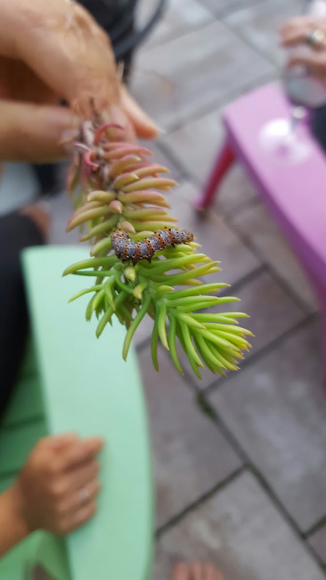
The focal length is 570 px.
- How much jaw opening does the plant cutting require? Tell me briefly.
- Maybe 0.047 m.
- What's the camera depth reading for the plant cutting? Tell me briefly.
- 0.198 m or so.
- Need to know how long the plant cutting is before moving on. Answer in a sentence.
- It's 0.098 m long.
